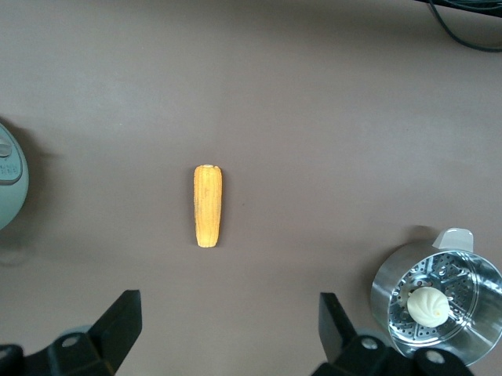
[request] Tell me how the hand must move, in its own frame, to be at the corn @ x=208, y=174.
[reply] Using the gripper's own axes, the move from the fingertips to the corn @ x=208, y=174 is 66 millimeters left, 42 millimeters up and 393 millimeters forward.
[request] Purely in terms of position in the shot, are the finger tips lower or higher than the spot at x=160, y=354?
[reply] In the shot, the finger tips appear higher than the spot at x=160, y=354.
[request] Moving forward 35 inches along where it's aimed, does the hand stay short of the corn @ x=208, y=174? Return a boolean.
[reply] false
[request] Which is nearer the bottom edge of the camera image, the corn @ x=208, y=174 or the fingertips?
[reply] The fingertips are closer to the bottom edge than the corn @ x=208, y=174.
